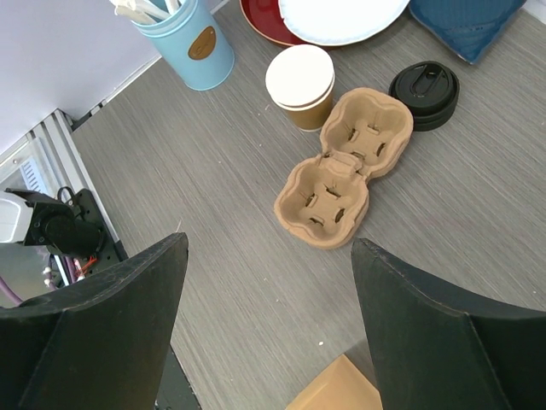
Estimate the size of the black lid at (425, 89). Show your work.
Real span ≈ 8.8 cm
Endpoints: (410, 66), (446, 120)
Span in pixels = √((446 - 410)² + (120 - 66)²) = 65 px
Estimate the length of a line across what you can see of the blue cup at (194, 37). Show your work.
Real span ≈ 9.8 cm
Endpoints: (167, 61), (214, 20)
Span in pixels = √((214 - 167)² + (61 - 20)²) = 62 px
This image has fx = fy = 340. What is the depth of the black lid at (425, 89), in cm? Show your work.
Depth = focal length · real span / span in pixels = 340 · 8.8 / 65 = 46.0 cm
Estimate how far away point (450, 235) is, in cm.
42.7
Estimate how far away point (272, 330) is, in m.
0.459
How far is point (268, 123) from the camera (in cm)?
54.3
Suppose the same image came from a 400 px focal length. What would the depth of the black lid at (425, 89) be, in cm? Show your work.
Depth = focal length · real span / span in pixels = 400 · 8.8 / 65 = 54.2 cm
